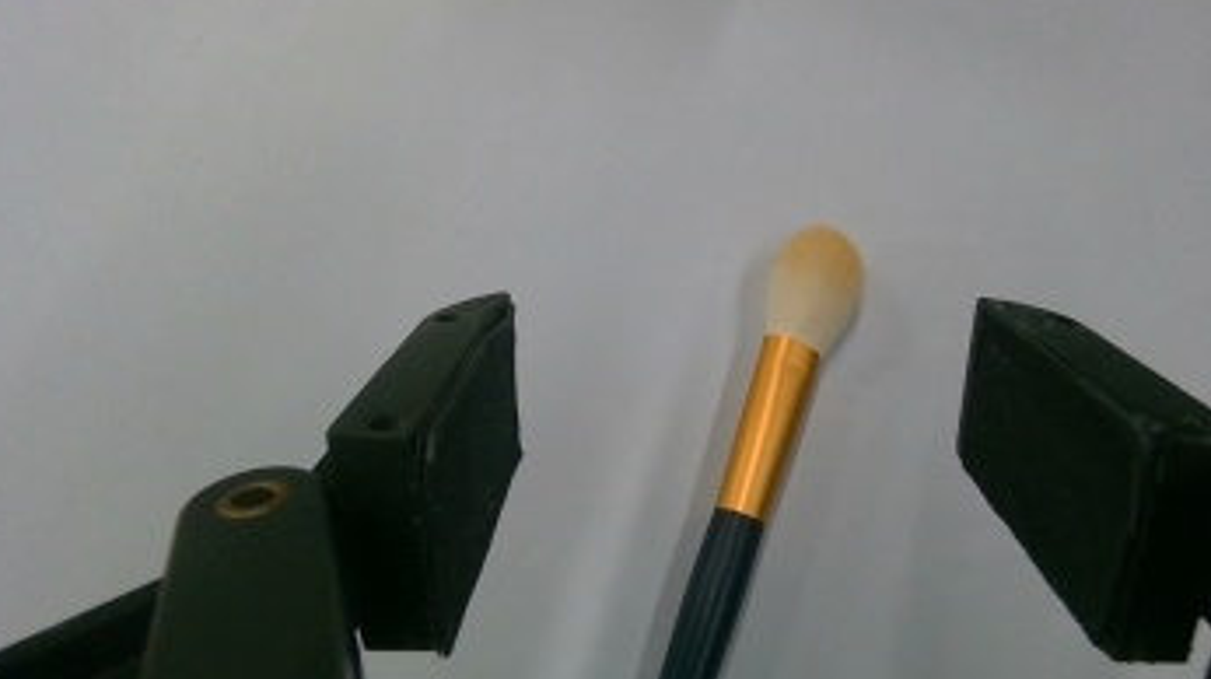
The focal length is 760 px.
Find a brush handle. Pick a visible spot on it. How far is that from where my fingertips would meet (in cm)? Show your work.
Where the fingertips would meet: pixel (733, 386), depth ≈ 11.2 cm
Brush handle: pixel (733, 530), depth ≈ 17.5 cm
Ahead = object depth − fingertip depth = 17.5 − 11.2 = 6.3 cm
Right of the fingertips ≈ 0.6 cm
Down from the fingertips ≈ 3.7 cm
Straight-line distance = √(ahead² + right² + down²) = √(6.3² + 0.6² + 3.7²) = 7.3 cm
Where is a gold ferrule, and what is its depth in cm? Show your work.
Pixel: (782, 390)
Edge pixels: (745, 512), (795, 341)
Size in pixels = √((795 − 745)² + (512 − 341)²) = 178 px
Real size ≈ 4.5 cm
Distance from the camera = focal length × real size ÷ size in pixels = 760 × 4.5 ÷ 178 = 19.2 cm
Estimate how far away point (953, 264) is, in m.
0.215
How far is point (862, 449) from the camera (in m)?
0.196
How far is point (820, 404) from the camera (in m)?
0.200
